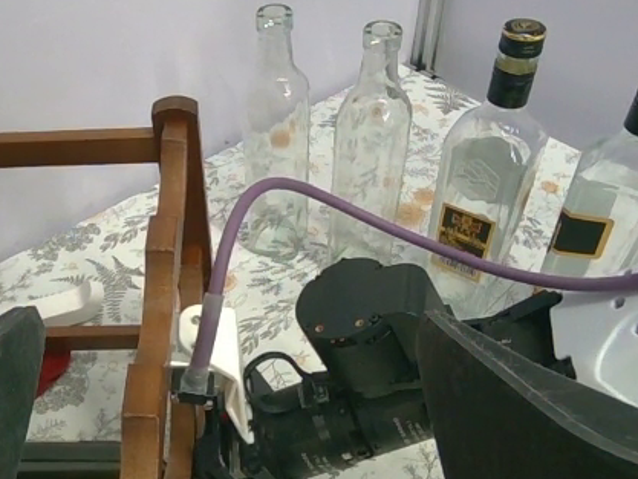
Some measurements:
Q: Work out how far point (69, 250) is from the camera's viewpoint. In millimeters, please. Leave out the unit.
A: 691
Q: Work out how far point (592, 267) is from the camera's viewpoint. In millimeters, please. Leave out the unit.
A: 533
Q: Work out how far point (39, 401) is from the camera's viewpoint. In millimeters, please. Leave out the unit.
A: 551
